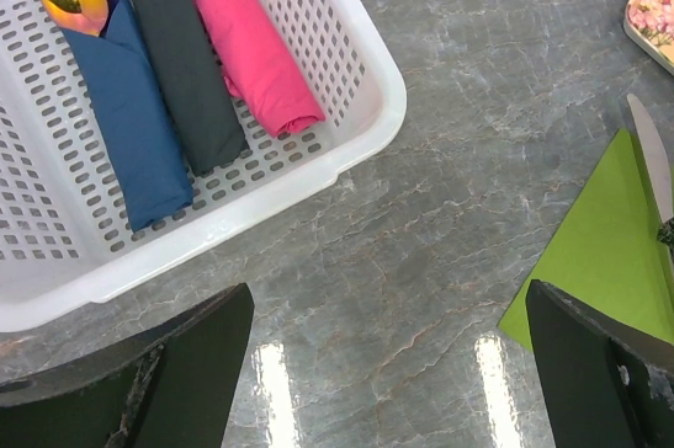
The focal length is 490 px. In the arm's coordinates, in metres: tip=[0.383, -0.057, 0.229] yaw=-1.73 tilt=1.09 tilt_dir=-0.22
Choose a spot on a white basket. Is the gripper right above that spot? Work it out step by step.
White basket: pixel (68, 252)
Spot straight below the gripper: (362, 319)
Error right in the image ~ -0.197 m
Error up in the image ~ 0.042 m
Image right, in the arm's axes = (cos(yaw), sin(yaw)) = (cos(-1.73), sin(-1.73)) = (-0.159, -0.987)
Image up, in the arm's axes = (-sin(yaw), cos(yaw)) = (0.987, -0.159)
Move = error right * image right + error up * image up = -0.197 * (-0.159, -0.987) + 0.042 * (0.987, -0.159) = (0.073, 0.188) m
Target = tip + move = (0.383, -0.057) + (0.073, 0.188) = (0.456, 0.131) m
Distance to move = sqrt(0.073**2 + 0.188**2) = 0.202 m
Lined up (within 0.02 m)? 0.202 >= 0.02, so no
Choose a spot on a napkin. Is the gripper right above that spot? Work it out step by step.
Napkin: pixel (259, 68)
Spot straight below the gripper: (362, 319)
Error right in the image ~ -0.077 m
Error up in the image ~ 0.178 m
Image right, in the arm's axes = (cos(yaw), sin(yaw)) = (cos(-1.73), sin(-1.73)) = (-0.159, -0.987)
Image up, in the arm's axes = (-sin(yaw), cos(yaw)) = (0.987, -0.159)
Move = error right * image right + error up * image up = -0.077 * (-0.159, -0.987) + 0.178 * (0.987, -0.159) = (0.188, 0.048) m
Target = tip + move = (0.383, -0.057) + (0.188, 0.048) = (0.571, -0.009) m
Distance to move = sqrt(0.188**2 + 0.048**2) = 0.194 m
Lined up (within 0.02 m)? 0.194 >= 0.02, so no
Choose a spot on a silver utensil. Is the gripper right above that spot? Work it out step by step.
Silver utensil: pixel (659, 171)
Spot straight below the gripper: (362, 319)
Error right in the image ~ 0.250 m
Error up in the image ~ 0.122 m
Image right, in the arm's axes = (cos(yaw), sin(yaw)) = (cos(-1.73), sin(-1.73)) = (-0.159, -0.987)
Image up, in the arm's axes = (-sin(yaw), cos(yaw)) = (0.987, -0.159)
Move = error right * image right + error up * image up = 0.250 * (-0.159, -0.987) + 0.122 * (0.987, -0.159) = (0.081, -0.266) m
Target = tip + move = (0.383, -0.057) + (0.081, -0.266) = (0.464, -0.323) m
Distance to move = sqrt(0.081**2 + (-0.266)**2) = 0.278 m
Lined up (within 0.02 m)? 0.278 >= 0.02, so no
